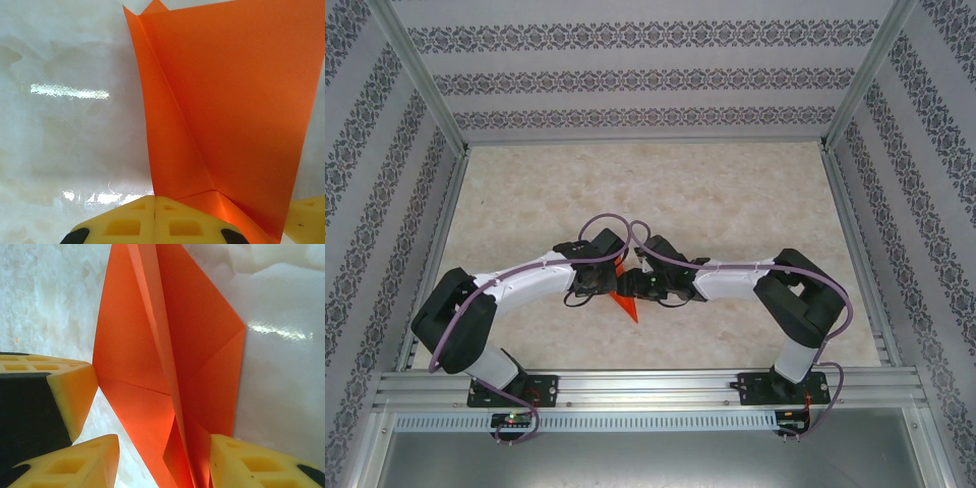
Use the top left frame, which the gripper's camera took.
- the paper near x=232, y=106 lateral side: right
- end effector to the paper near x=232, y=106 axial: 0.02 meters
